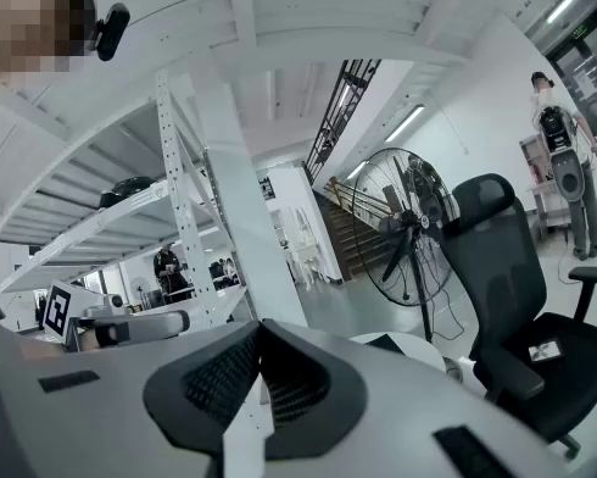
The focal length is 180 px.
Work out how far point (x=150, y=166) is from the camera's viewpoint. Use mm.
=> Maybe 834 mm.
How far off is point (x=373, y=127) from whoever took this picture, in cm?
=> Looks like 314.6 cm.
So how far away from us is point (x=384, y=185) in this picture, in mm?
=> 847 mm or so.
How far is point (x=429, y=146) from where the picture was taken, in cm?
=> About 313.0 cm.
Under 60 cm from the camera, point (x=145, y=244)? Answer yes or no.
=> no
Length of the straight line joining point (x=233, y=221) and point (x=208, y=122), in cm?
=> Roughly 65.8 cm in a straight line.
